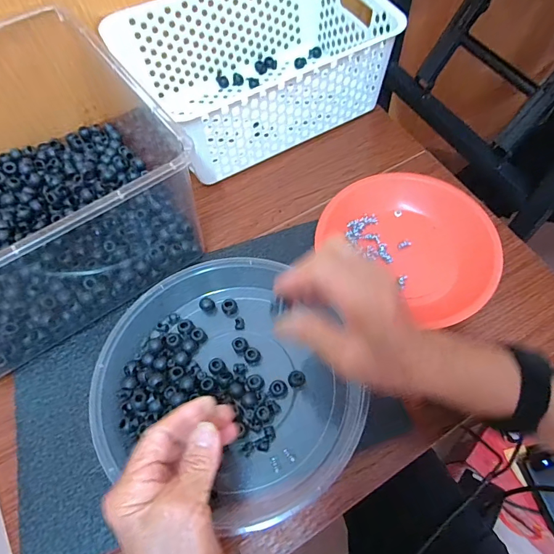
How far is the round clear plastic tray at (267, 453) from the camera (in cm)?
35.8
